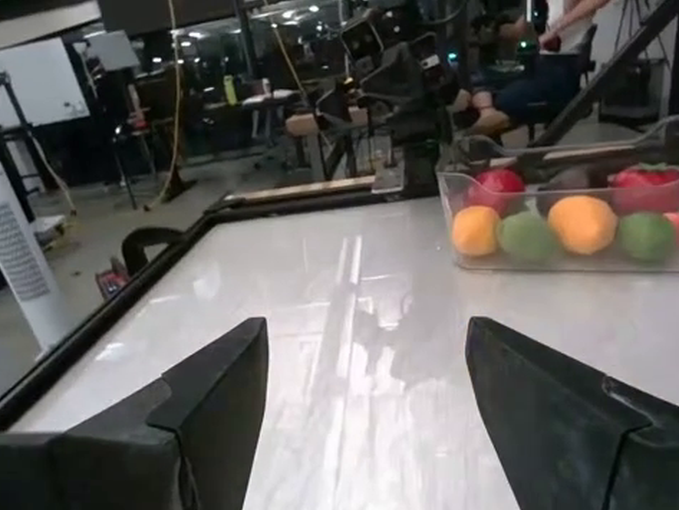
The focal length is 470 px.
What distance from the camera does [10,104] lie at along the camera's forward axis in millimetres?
3830

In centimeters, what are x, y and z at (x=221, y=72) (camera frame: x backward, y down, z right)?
(-435.0, -172.0, -111.1)

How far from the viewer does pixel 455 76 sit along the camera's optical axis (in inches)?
20.78

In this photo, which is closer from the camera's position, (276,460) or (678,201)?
(276,460)

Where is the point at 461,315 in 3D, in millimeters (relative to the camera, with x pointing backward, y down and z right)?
(-418, 54, 109)

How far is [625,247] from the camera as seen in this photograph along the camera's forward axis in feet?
1.430

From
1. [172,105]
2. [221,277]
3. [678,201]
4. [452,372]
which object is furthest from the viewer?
[172,105]

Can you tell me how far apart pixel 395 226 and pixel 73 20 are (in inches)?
202.14

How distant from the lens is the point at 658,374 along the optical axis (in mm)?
314

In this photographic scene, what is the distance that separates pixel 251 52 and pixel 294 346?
14.465 ft

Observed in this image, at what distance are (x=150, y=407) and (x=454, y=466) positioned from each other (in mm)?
252

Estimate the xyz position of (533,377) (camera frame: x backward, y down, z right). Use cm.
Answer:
(-7.8, 2.0, 3.2)

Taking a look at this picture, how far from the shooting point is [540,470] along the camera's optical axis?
0.252ft

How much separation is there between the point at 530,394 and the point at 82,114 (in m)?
5.094

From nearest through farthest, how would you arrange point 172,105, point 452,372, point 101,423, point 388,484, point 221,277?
1. point 101,423
2. point 388,484
3. point 452,372
4. point 221,277
5. point 172,105

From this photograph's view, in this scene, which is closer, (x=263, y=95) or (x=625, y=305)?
(x=625, y=305)

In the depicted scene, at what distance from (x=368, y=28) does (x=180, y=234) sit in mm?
398

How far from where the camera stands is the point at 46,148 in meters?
4.664

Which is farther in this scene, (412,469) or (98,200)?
(98,200)

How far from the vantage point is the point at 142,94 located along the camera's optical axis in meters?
4.145

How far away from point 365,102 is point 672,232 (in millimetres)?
345

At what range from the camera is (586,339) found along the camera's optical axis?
358 mm

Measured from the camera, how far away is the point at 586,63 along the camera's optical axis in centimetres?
228.7
